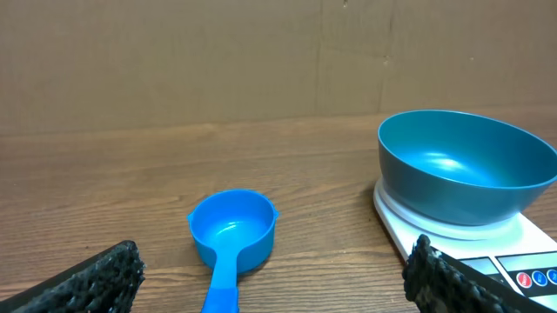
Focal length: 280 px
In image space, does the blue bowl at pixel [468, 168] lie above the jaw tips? yes
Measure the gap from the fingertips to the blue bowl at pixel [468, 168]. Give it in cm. approximately 35.6 cm
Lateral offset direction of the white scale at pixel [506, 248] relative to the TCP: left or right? right
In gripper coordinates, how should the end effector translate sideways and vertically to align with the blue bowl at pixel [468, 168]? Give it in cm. 24.1 cm right and 9.7 cm down
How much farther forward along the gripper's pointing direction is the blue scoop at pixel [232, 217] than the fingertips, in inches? approximately 7.7 in
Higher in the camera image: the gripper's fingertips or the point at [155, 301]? the gripper's fingertips
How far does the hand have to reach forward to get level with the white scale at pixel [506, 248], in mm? approximately 140 mm
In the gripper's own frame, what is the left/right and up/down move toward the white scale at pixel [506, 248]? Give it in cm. 22.7 cm right and 13.2 cm down
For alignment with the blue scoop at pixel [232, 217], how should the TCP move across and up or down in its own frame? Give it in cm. 5.4 cm left and 13.8 cm down
